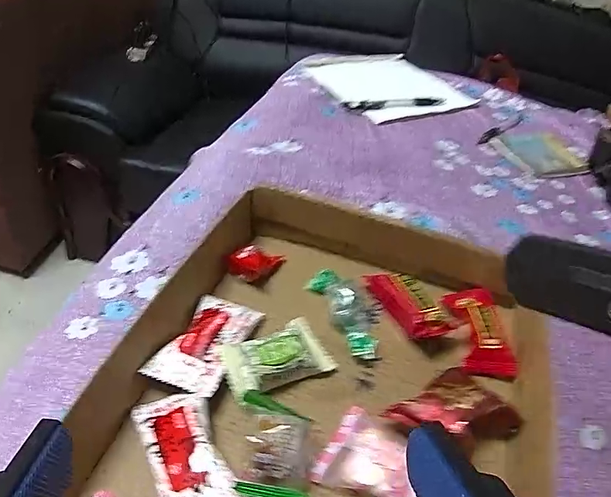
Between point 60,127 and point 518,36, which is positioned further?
point 518,36

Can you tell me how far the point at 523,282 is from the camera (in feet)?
0.368

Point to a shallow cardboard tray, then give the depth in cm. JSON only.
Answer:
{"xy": [329, 214], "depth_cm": 31.4}

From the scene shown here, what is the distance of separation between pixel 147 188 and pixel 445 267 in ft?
3.349

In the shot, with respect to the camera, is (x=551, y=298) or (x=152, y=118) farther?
(x=152, y=118)

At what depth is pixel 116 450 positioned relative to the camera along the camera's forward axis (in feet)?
0.647

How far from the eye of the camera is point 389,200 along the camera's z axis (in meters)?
0.387

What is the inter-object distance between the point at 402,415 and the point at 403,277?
0.097 meters

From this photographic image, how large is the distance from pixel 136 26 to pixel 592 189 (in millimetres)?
1492

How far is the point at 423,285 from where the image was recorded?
31.4 centimetres

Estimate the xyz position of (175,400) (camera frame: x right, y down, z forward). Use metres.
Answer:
(-0.062, 0.073, 0.215)

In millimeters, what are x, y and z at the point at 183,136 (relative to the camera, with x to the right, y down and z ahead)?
(-327, -314, 1257)

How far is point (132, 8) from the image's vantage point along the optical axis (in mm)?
1411

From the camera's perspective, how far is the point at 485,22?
129.8cm

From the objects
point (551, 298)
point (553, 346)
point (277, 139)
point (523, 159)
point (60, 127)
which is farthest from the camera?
point (60, 127)

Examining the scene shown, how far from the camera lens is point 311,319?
27.8 cm

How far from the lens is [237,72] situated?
1.435m

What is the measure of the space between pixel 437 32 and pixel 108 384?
4.678 ft
